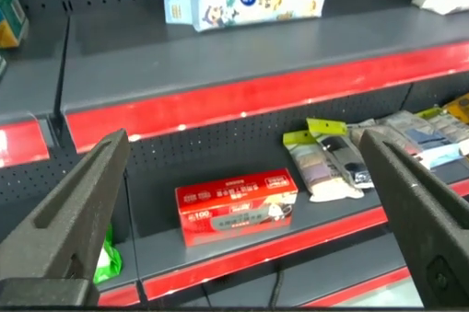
the red box at [238, 206] max extent - 236 mm
distance from camera to the red box at [238, 206] - 585 mm
